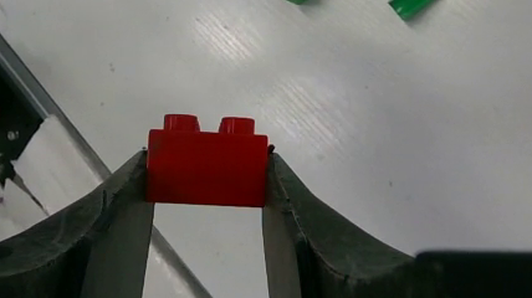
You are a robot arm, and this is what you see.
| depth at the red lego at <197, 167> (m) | 0.130 |
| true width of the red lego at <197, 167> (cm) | 1.9 |
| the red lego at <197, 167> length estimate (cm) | 3.2 |
